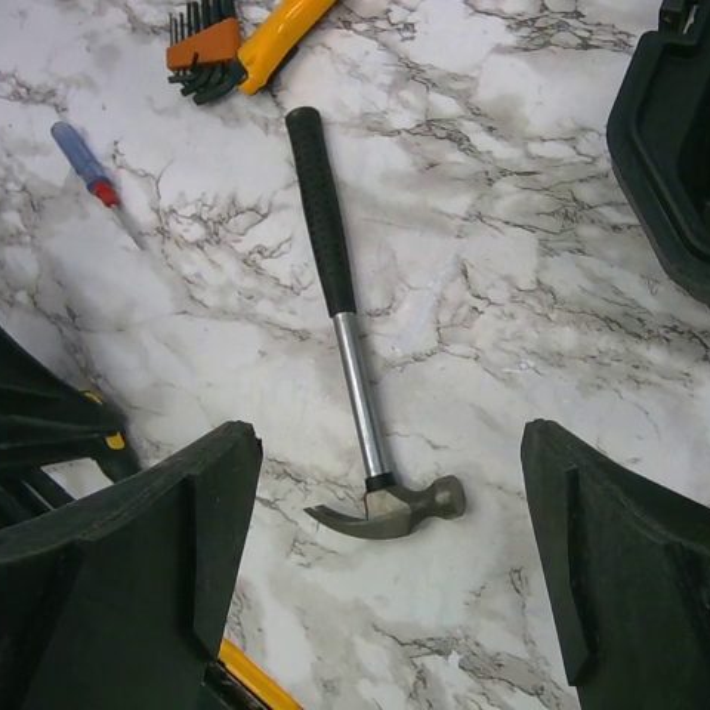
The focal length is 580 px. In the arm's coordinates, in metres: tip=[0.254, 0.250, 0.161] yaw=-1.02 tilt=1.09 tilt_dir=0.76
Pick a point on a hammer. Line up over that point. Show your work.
Hammer: at (343, 318)
Going straight down, the gripper lands at: (508, 446)
Error right in the image ≈ -0.082 m
Error up in the image ≈ 0.068 m
Image right, in the arm's axes = (cos(yaw), sin(yaw)) = (cos(-1.02), sin(-1.02)) = (0.523, -0.852)
Image up, in the arm's axes = (-sin(yaw), cos(yaw)) = (0.852, 0.523)
Move = error right · image right + error up · image up = -0.082 · (0.523, -0.852) + 0.068 · (0.852, 0.523) = (0.015, 0.105) m
Target = tip + move = (0.254, 0.250) + (0.015, 0.105) = (0.269, 0.355) m
Distance to move = √(0.015² + 0.105²) = 0.106 m
Lined up before moving (within 0.02 m)? 0.106 ≥ 0.02, so no
